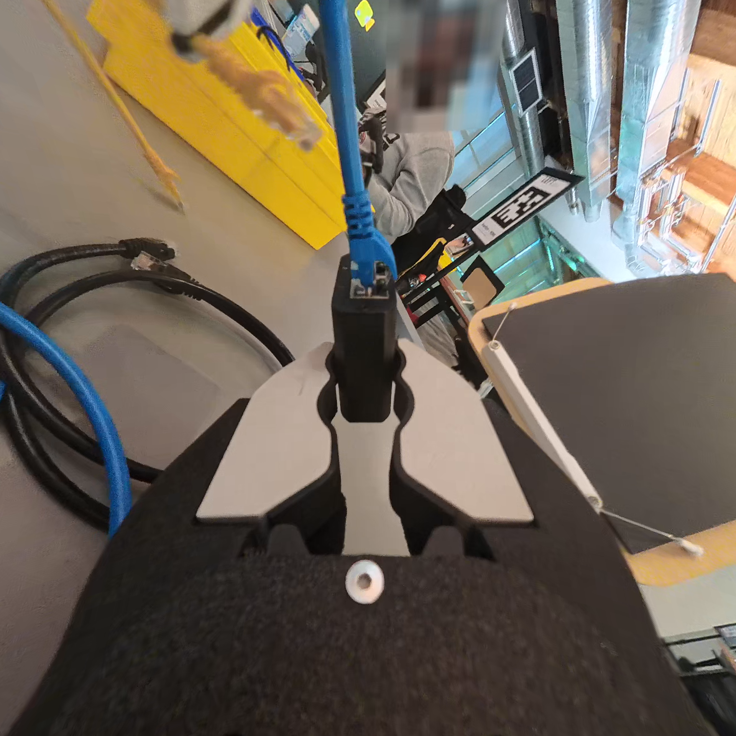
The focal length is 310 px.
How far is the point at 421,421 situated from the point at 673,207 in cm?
529.4

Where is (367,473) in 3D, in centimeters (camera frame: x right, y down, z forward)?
(0.0, 9.0, 26.4)

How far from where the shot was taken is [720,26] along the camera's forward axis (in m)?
2.415

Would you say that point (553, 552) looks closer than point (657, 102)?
Yes

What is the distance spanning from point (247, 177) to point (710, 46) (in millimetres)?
4190

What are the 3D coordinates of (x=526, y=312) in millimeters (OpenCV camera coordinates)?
(216, -76, 421)

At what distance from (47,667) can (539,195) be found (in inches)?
48.54

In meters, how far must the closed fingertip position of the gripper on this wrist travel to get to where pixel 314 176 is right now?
0.324

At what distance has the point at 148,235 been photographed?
212 mm

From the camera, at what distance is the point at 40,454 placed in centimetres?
10.8

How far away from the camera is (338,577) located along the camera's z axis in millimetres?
50

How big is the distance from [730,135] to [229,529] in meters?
5.114

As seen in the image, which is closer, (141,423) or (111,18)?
(141,423)

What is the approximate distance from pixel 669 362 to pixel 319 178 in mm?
479

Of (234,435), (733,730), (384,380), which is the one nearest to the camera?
(234,435)

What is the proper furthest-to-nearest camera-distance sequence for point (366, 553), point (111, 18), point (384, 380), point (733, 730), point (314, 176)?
point (733, 730) → point (314, 176) → point (111, 18) → point (366, 553) → point (384, 380)

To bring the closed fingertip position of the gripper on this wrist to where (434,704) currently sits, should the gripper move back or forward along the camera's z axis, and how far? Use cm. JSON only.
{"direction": "back", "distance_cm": 10.5}

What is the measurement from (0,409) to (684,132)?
5.510 metres

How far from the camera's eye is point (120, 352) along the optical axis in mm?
154

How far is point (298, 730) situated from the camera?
3.6 cm

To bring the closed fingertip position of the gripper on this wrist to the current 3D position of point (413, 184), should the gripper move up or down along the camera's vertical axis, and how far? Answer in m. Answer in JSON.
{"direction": "up", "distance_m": 0.656}

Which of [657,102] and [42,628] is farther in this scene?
[657,102]

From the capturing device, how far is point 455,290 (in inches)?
113.07

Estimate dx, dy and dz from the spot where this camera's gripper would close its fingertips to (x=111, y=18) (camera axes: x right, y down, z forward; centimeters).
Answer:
(-20.3, -26.7, 10.2)

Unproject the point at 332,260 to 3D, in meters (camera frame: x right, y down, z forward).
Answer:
(-0.058, -0.176, 0.507)

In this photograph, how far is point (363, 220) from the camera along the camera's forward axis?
3.52 inches

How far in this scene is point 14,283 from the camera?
125 mm
